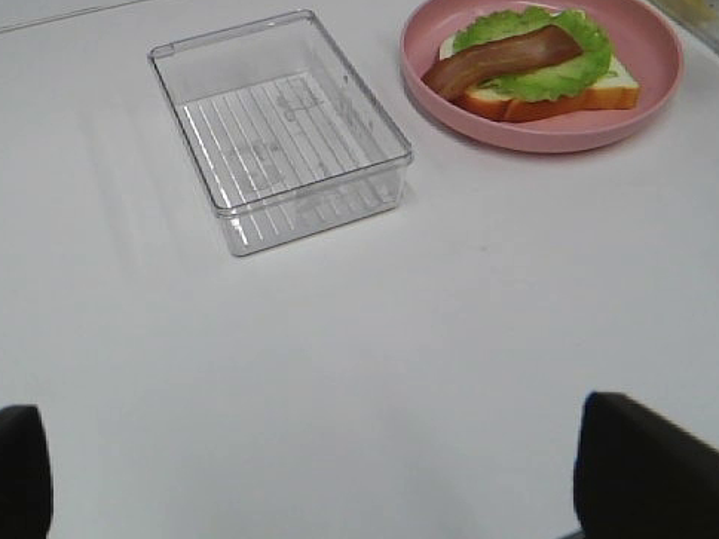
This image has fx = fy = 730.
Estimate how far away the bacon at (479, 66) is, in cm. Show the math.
Real span ~ 11.6 cm
Endpoints: (427, 85), (571, 35)
Span in the image = sqrt((571 - 427)**2 + (85 - 35)**2) = 152 px
Depth = focal length * real span / span in the image = 730 * 11.6 / 152 = 55.7 cm
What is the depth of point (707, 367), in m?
0.41
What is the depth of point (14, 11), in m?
0.68
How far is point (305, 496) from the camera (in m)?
0.37
